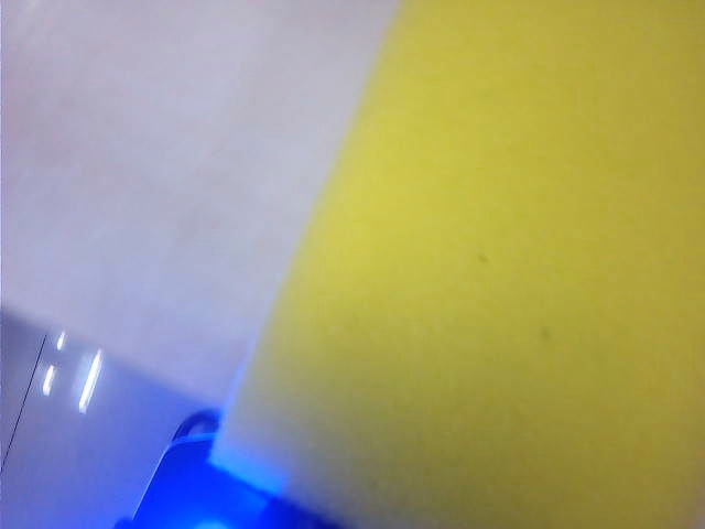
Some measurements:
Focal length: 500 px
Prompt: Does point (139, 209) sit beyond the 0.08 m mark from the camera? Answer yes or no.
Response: yes

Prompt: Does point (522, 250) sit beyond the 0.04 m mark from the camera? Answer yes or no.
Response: yes

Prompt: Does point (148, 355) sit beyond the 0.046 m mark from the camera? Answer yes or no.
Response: yes

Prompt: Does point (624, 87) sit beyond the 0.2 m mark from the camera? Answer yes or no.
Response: no

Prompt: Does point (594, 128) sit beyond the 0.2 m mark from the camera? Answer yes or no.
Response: no

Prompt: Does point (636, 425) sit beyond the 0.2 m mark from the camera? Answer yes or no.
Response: no

